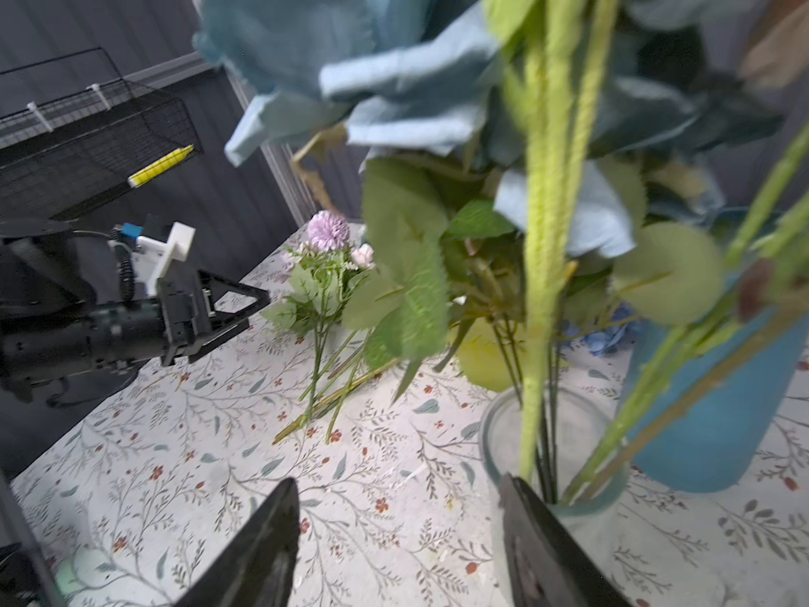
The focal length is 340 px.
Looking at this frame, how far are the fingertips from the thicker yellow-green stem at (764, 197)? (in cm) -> Distance is 14 cm.
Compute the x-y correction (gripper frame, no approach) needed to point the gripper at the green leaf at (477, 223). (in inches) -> It's 1 in to the right and 2 in up in the gripper's frame.
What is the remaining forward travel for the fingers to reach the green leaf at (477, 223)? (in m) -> Roughly 0.05 m.
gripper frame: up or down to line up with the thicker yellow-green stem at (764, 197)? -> Move the gripper up.
